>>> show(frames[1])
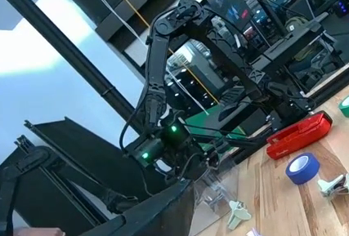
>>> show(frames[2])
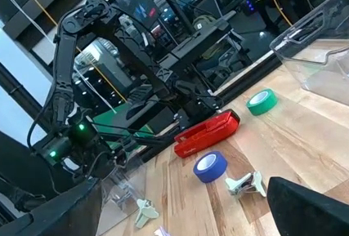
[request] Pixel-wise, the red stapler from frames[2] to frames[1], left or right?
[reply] Right
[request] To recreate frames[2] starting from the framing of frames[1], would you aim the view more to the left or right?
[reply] Right
